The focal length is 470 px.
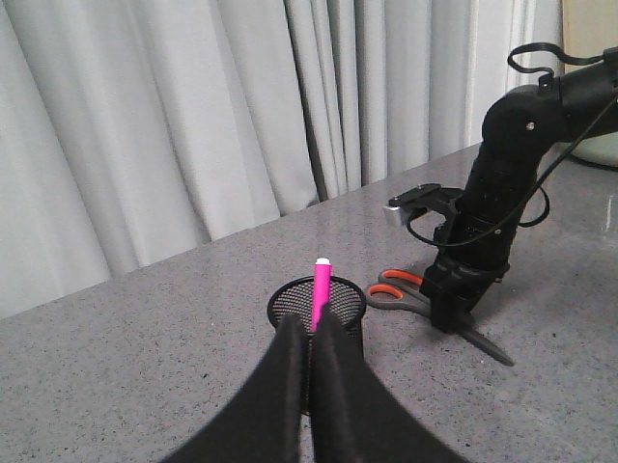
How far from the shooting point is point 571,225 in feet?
2.312

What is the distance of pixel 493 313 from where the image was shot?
0.542 meters

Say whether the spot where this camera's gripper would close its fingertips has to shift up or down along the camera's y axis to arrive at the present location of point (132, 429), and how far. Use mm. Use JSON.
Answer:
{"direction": "down", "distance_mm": 164}

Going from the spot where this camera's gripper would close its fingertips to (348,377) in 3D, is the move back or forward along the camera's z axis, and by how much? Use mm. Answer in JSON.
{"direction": "back", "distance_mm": 33}

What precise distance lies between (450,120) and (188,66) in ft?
1.947

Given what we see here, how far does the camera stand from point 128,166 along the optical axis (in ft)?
2.087

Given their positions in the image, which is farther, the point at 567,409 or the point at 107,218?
the point at 107,218

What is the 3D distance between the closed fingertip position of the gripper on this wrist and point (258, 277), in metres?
0.539

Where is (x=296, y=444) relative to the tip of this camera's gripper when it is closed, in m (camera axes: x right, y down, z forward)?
(-0.001, -0.001, -0.051)

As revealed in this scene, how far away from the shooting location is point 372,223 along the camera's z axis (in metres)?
0.766

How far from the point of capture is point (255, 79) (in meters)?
0.754

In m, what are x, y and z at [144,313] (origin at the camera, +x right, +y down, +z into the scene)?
(-0.206, 0.125, 0.595)

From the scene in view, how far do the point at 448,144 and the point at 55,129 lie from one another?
0.761 meters

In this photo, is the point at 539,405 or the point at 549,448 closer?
the point at 549,448

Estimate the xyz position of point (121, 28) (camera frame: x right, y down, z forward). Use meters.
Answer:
(-0.236, -0.231, 0.601)

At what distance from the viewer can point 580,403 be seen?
0.422 meters

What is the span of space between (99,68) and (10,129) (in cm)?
12.3

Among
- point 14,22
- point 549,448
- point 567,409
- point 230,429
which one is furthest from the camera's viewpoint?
point 14,22

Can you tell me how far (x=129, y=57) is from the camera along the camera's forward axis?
614 millimetres

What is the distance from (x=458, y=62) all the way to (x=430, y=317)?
2.079 ft

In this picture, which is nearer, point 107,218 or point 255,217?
point 107,218

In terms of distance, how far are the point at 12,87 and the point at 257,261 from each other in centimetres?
36.3

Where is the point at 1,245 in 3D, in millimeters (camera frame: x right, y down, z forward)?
(-381, 41, 594)

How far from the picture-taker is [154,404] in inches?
18.15

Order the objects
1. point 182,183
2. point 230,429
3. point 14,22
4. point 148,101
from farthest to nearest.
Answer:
1. point 182,183
2. point 148,101
3. point 14,22
4. point 230,429

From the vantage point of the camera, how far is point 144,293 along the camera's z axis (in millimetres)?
632

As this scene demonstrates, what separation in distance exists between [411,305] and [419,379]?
110 millimetres
